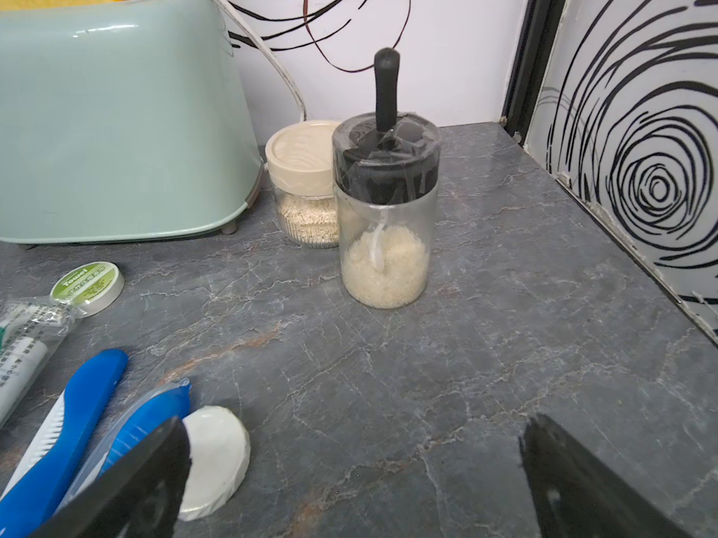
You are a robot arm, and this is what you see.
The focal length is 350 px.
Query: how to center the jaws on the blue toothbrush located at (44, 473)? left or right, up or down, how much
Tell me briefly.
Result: It needs 15.8 cm left and 8.9 cm down.
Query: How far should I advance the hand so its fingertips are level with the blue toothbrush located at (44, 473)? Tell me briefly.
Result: 4.2 cm ahead.
